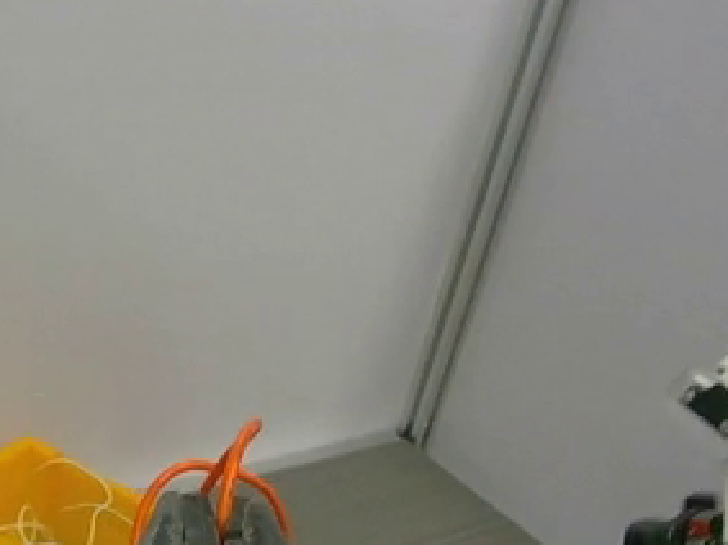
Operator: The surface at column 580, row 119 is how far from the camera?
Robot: about 940 mm
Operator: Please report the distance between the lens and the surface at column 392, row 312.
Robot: about 1005 mm
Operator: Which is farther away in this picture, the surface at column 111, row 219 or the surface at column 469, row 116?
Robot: the surface at column 469, row 116
